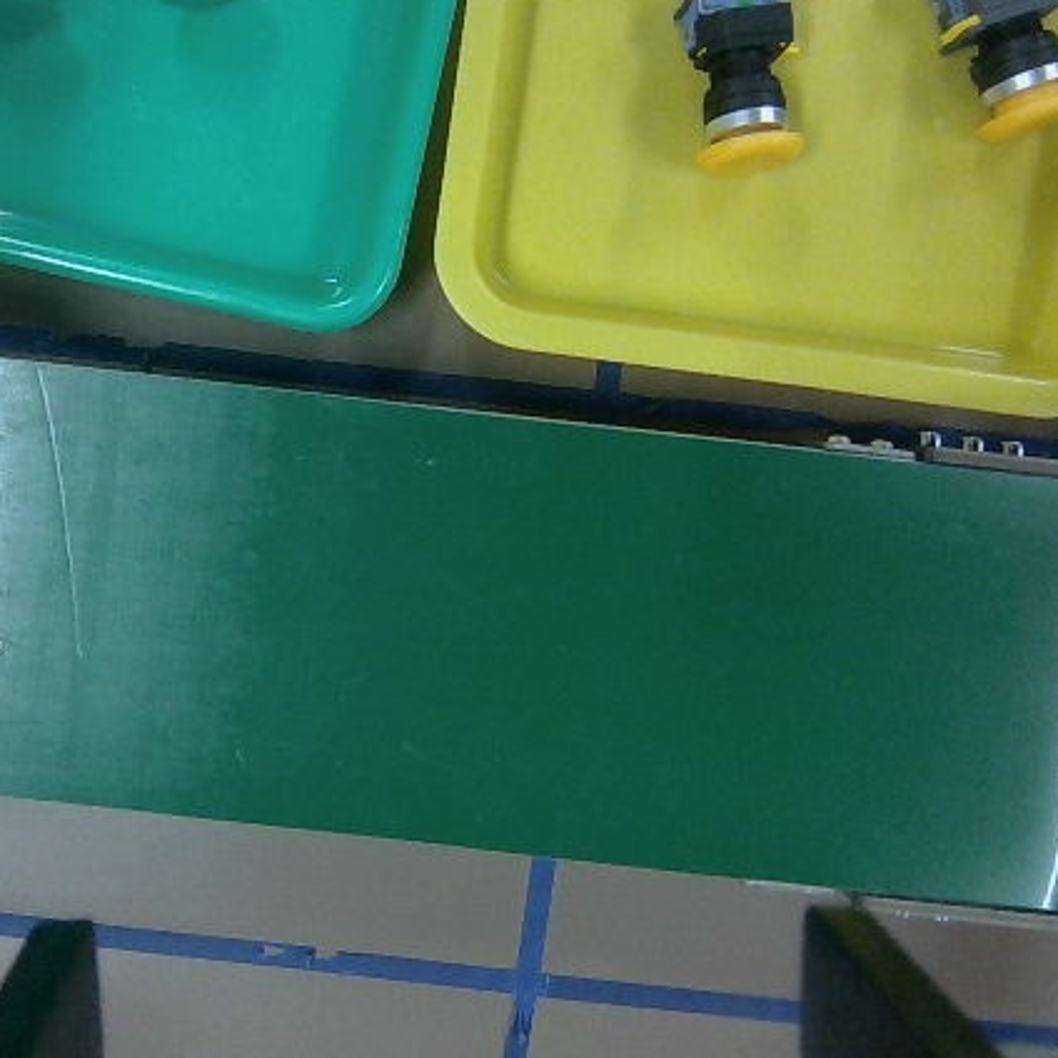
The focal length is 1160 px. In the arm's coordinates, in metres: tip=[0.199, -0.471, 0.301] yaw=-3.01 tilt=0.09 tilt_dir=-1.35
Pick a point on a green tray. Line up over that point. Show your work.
Green tray: at (220, 158)
Going straight down, the gripper lands at: (401, 679)
Gap right in the picture: about -0.064 m
Gap up in the picture: about 0.192 m
Picture right, in the arm's axes = (cos(yaw), sin(yaw)) = (cos(-3.01), sin(-3.01)) = (-0.991, -0.131)
Picture up, in the arm's axes = (-sin(yaw), cos(yaw)) = (0.131, -0.991)
Move = gap right * picture right + gap up * picture up = -0.064 * (-0.991, -0.131) + 0.192 * (0.131, -0.991) = (0.089, -0.182) m
Target = tip + move = (0.199, -0.471) + (0.089, -0.182) = (0.288, -0.653) m
Length of the move = sqrt(0.089^2 + (-0.182)^2) = 0.203 m
Lined up already (within 0.02 m)? 0.203 >= 0.02, so no
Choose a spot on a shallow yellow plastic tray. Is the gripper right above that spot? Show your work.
Shallow yellow plastic tray: at (919, 260)
Going straight down, the gripper lands at: (401, 679)
Gap right in the picture: about 0.202 m
Gap up in the picture: about 0.149 m
Picture right, in the arm's axes = (cos(yaw), sin(yaw)) = (cos(-3.01), sin(-3.01)) = (-0.991, -0.131)
Picture up, in the arm's axes = (-sin(yaw), cos(yaw)) = (0.131, -0.991)
Move = gap right * picture right + gap up * picture up = 0.202 * (-0.991, -0.131) + 0.149 * (0.131, -0.991) = (-0.181, -0.174) m
Target = tip + move = (0.199, -0.471) + (-0.181, -0.174) = (0.018, -0.645) m
Length of the move = sqrt((-0.181)^2 + (-0.174)^2) = 0.251 m
Lined up (within 0.02 m)? 0.251 >= 0.02, so no
